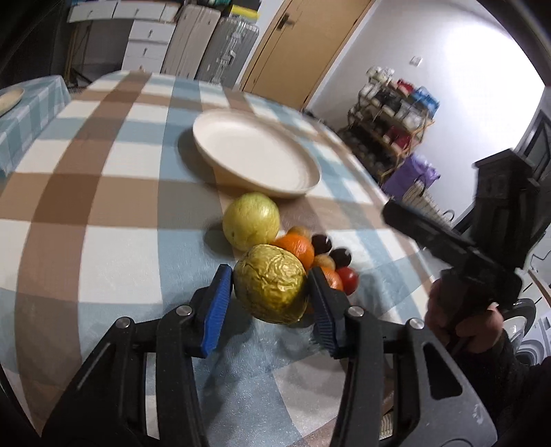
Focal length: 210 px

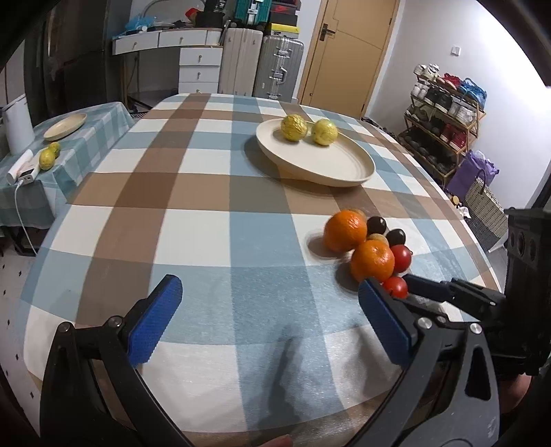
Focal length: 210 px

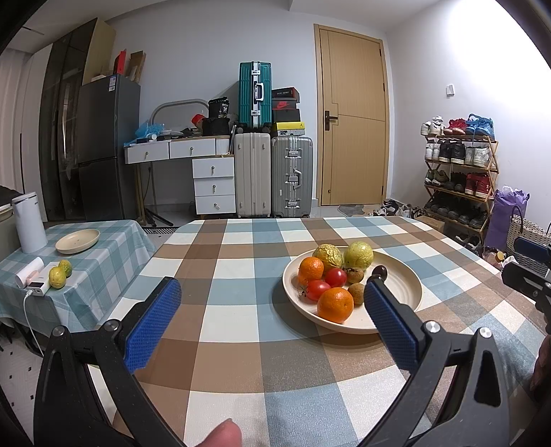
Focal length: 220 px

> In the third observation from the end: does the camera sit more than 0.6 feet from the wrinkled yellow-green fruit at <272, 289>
no
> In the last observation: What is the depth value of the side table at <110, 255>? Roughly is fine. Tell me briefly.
Depth: 2 feet.
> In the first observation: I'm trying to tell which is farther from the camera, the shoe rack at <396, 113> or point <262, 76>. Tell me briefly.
The farther one is point <262, 76>.
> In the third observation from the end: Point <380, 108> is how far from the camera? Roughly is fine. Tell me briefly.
It's 5 feet away.
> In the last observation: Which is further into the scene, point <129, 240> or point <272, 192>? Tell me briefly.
Point <272, 192>, by depth.
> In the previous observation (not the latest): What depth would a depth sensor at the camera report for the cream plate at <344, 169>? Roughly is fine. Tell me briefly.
Estimated at 1 foot.
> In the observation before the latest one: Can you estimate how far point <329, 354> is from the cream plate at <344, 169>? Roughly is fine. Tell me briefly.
About 1 foot.
